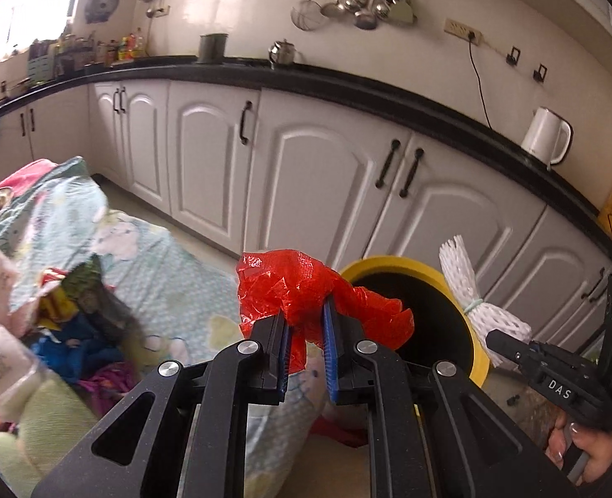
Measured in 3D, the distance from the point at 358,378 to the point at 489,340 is nineteen centimetres.
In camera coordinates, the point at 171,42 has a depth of one hundred ten centimetres.
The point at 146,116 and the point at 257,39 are sixty-eight centimetres apart.
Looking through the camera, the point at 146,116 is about seventy-nine centimetres away.
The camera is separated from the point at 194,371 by seven centimetres.
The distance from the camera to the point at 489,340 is eighteen centimetres.
